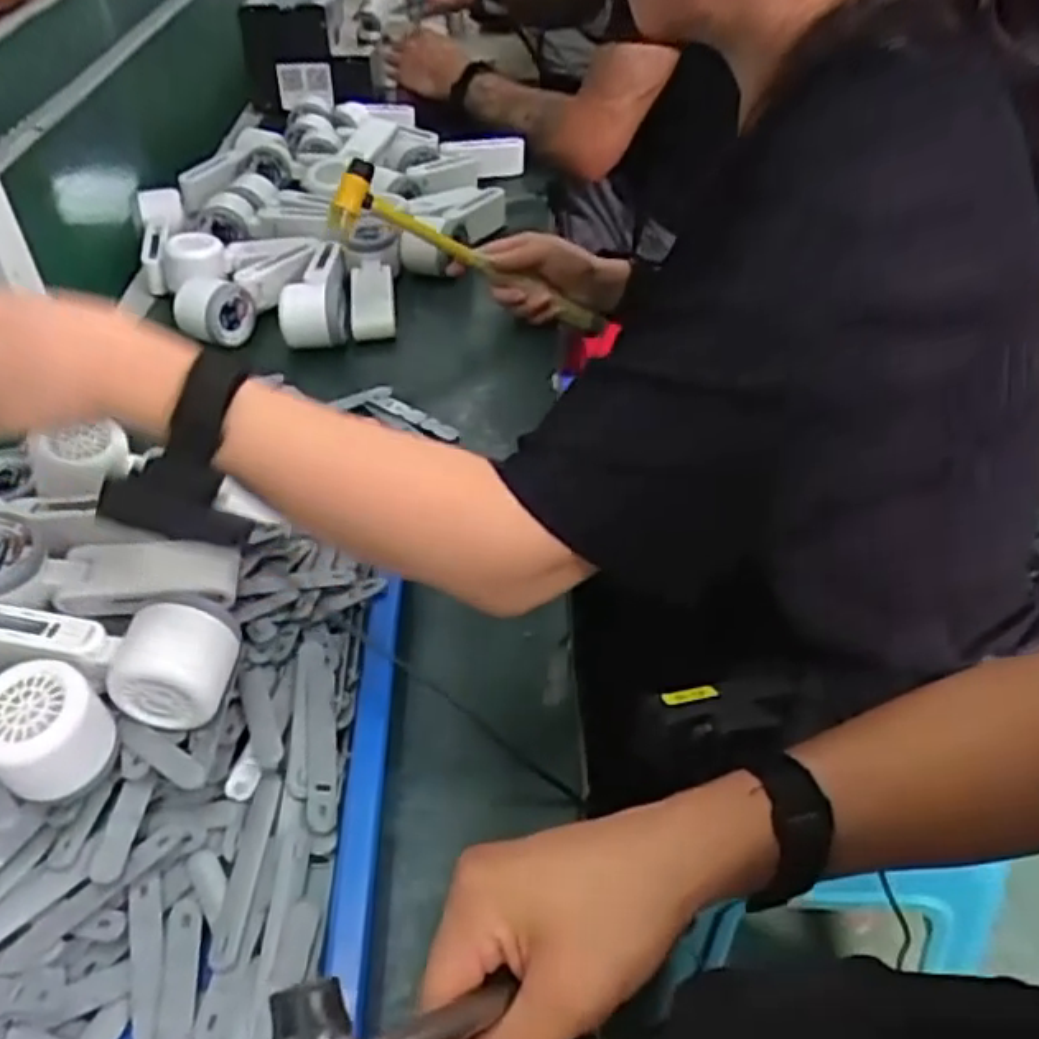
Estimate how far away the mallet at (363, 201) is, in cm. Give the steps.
Edge pixels: (329, 206), (604, 324)
Actual size ≈ 26.4 cm
Size in pixels = √((604 - 329)² + (324 - 206)²) = 299 px
Focal length ≈ 930 px
Distance from the camera = focal length × actual size / size in pixels = 930 × 26.4 / 299 = 82.1 cm
